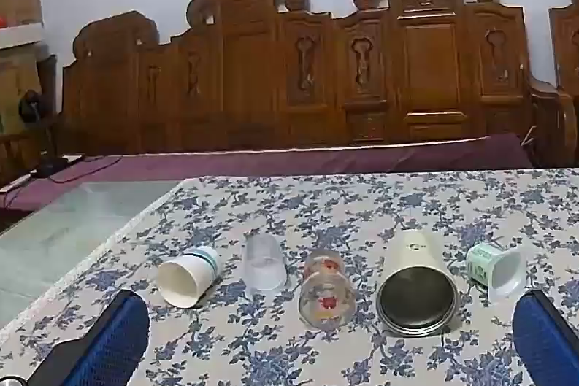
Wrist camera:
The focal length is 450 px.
To pass between the white steel-lined tumbler and the white paper cup at pixel x=188, y=276 without going around either, which side of the white paper cup at pixel x=188, y=276 should the fingers skim past, left or right?
right

If the gripper were lined up over the white steel-lined tumbler but meant to reach the white paper cup at pixel x=188, y=276, which way should it shift in the image, left or right?
left

